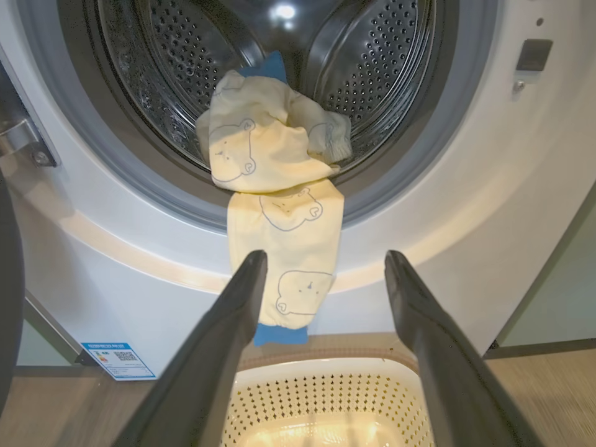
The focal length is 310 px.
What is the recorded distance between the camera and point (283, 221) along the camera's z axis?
0.997ft

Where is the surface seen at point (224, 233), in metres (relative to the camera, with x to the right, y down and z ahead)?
(-0.077, 0.011, 0.330)

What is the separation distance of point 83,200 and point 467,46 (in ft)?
1.175

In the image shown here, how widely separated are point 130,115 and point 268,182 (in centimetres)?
15.1

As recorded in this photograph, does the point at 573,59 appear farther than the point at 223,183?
No

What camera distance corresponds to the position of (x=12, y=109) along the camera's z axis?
0.240m

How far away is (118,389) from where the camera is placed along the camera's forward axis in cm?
53.8

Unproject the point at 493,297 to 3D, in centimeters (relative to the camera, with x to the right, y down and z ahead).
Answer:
(24.9, 9.5, 36.2)

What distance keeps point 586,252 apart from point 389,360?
0.267 m

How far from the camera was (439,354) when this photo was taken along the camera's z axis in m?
0.066

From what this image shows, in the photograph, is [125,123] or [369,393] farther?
[369,393]

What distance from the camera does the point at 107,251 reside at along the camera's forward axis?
32.5 cm

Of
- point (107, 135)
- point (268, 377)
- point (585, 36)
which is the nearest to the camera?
point (585, 36)

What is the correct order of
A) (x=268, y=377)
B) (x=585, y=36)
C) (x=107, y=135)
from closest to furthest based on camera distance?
(x=585, y=36), (x=107, y=135), (x=268, y=377)

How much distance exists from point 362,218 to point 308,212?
59 millimetres

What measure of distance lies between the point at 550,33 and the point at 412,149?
0.130 meters

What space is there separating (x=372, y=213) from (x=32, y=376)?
0.666 metres

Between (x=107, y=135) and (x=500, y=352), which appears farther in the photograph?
(x=500, y=352)

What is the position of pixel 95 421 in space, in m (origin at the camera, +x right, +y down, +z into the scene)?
(-0.323, 0.317, 0.501)

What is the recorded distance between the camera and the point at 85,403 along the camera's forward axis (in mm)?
522

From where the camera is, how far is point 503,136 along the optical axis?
24.5 cm

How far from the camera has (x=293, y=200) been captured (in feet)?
1.053

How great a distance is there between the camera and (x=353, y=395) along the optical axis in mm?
436
